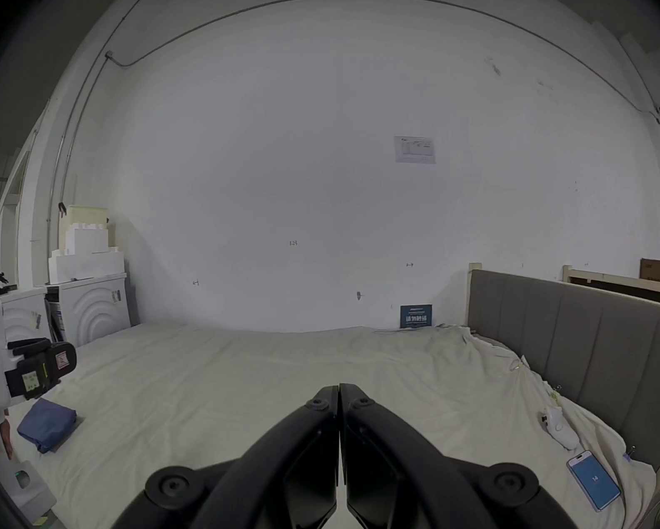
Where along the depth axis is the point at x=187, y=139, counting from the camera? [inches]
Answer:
About 50.3 inches from the camera.
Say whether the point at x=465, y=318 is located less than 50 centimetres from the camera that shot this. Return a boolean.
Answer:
false
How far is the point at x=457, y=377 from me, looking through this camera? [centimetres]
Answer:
It's 57.9 centimetres away.
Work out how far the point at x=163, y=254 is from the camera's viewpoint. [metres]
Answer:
Close to 1.325 metres.
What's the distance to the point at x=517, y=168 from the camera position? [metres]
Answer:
Estimated at 1.074 metres.
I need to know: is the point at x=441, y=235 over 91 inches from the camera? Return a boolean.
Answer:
false
